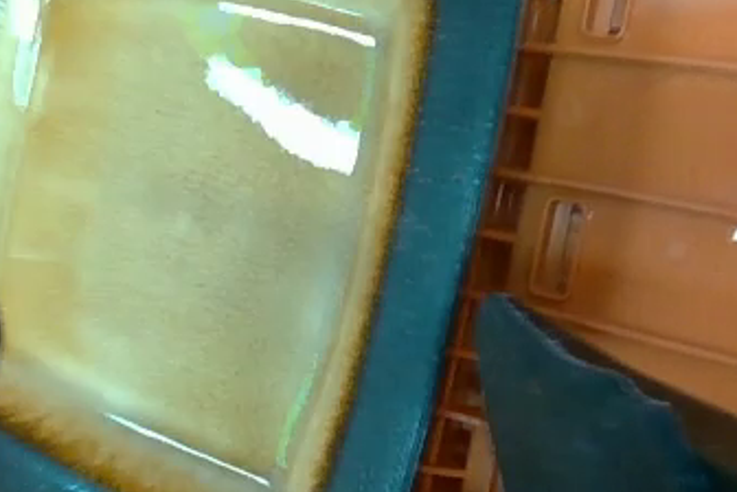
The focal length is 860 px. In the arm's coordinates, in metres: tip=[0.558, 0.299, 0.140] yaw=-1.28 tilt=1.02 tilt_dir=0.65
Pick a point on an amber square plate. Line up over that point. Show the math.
Amber square plate: at (205, 205)
Going straight down, the gripper lands at: (368, 295)
Gap right in the image ≈ -0.057 m
Gap up in the image ≈ 0.023 m
Image right, in the arm's axes = (cos(yaw), sin(yaw)) = (cos(-1.28), sin(-1.28)) = (0.287, -0.958)
Image up, in the arm's axes = (-sin(yaw), cos(yaw)) = (0.958, 0.287)
Move = gap right × image right + gap up × image up = -0.057 × (0.287, -0.958) + 0.023 × (0.958, 0.287) = (0.006, 0.061) m
Target = tip + move = (0.558, 0.299) + (0.006, 0.061) = (0.564, 0.360) m
Length of the move = √(0.006² + 0.061²) = 0.061 m
Lined up already (within 0.02 m)? 0.061 ≥ 0.02, so no
